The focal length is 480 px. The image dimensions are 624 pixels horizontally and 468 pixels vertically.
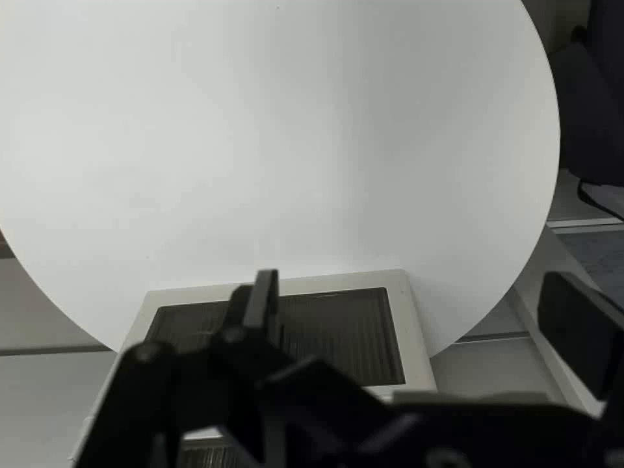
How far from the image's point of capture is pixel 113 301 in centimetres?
79.9

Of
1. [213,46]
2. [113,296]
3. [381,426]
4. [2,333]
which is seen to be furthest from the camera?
[2,333]

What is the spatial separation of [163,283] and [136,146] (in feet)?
0.78

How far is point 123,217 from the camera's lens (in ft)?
2.31

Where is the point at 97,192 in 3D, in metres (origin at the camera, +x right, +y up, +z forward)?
(-0.302, 0.058, 0.679)

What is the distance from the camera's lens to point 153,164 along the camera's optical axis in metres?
0.66

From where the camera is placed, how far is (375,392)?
0.60 meters

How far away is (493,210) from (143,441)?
0.69 meters

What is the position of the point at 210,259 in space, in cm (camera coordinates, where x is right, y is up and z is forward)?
(-15.8, -4.0, 74.8)

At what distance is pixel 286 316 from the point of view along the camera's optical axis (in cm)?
72.7

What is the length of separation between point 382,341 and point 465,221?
21.9 centimetres

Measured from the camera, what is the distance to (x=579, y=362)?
13.7cm

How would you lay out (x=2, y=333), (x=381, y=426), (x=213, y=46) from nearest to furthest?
(x=381, y=426)
(x=213, y=46)
(x=2, y=333)

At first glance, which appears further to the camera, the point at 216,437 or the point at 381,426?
the point at 216,437

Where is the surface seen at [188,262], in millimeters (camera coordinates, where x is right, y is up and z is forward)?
(-194, -46, 752)

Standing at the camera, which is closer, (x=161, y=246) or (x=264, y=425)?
(x=264, y=425)

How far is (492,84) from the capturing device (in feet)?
1.96

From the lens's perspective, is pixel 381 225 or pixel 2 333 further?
pixel 2 333

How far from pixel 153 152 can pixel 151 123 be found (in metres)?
0.04

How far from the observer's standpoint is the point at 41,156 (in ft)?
2.13

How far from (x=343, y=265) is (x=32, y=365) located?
729 mm

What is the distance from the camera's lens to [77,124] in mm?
624

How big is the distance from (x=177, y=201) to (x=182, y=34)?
0.23m
